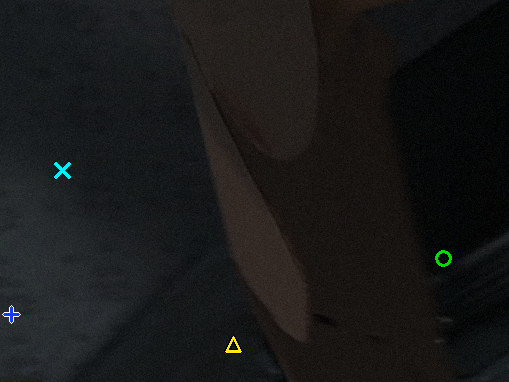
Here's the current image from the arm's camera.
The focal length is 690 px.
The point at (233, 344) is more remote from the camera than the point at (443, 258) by 8 inches.
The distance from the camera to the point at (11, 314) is 27 inches.
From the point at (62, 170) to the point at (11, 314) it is 6 inches.
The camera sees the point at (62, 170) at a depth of 25 inches.
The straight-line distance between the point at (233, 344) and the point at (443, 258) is 10 inches.
